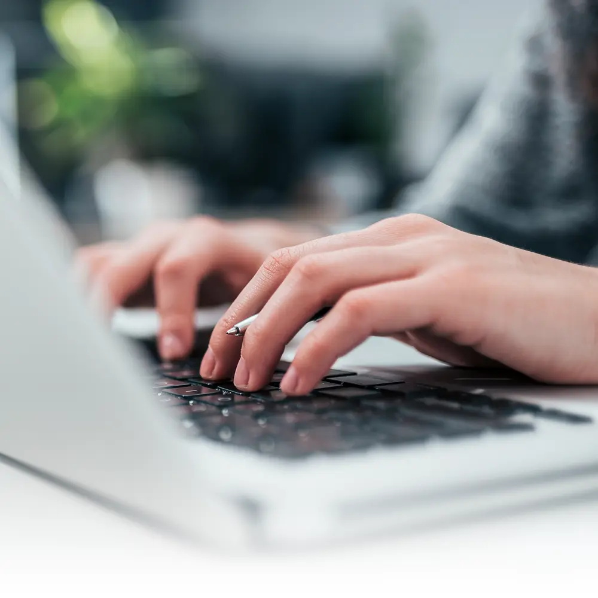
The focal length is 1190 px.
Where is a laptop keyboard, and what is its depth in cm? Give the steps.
Pixel: (337, 412)
Edge pixels: (155, 394), (588, 421)
Size in the image = sqrt((588 - 155)**2 + (421 - 394)**2) = 434 px
Physical size ~ 19.0 cm
Depth = focal length * physical size / size in the image = 1190 * 19.0 / 434 = 52.1 cm
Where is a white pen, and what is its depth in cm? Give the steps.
Pixel: (249, 320)
Edge pixels: (227, 330), (329, 311)
Size in the image = sqrt((329 - 227)**2 + (330 - 311)**2) = 104 px
Physical size ~ 5.3 cm
Depth = focal length * physical size / size in the image = 1190 * 5.3 / 104 = 60.6 cm
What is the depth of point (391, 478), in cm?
44.7
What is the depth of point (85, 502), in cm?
48.7
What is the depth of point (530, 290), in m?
0.59
